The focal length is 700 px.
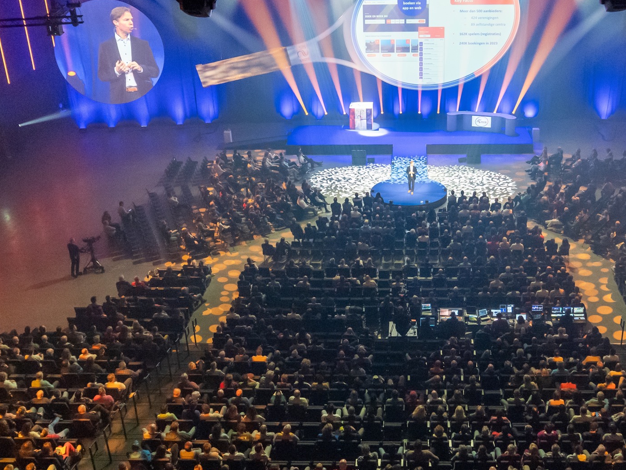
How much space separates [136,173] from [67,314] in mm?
9651

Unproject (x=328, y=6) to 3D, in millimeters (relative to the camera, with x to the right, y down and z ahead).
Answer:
(654, -9187, 28393)

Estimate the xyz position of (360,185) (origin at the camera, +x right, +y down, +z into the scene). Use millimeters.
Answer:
(1593, -1632, 23085)

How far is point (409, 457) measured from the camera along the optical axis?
961 centimetres

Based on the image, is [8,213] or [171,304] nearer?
[171,304]

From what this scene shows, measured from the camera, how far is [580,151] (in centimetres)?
2383

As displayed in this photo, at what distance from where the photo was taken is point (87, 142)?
95.7ft

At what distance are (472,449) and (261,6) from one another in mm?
23513

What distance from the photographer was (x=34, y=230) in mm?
20706

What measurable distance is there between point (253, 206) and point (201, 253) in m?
2.25

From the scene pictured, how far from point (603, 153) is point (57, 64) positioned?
21685mm

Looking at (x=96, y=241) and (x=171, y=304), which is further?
(x=96, y=241)

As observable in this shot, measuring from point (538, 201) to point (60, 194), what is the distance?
14.8 meters

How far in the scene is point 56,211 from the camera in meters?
21.9

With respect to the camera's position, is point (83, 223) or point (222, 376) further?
point (83, 223)

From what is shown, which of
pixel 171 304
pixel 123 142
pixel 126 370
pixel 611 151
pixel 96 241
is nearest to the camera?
pixel 126 370

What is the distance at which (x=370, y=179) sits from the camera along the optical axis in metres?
23.7

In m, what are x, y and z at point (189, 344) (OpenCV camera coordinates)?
(-2.50, 2.26, 14.82)

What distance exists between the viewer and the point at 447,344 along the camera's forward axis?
12.1m

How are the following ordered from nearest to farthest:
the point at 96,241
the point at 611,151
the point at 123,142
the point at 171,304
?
the point at 171,304 < the point at 96,241 < the point at 611,151 < the point at 123,142

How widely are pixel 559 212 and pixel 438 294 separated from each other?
21.0 ft

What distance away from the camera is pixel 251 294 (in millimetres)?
15149

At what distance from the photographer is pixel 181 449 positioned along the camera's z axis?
10507mm
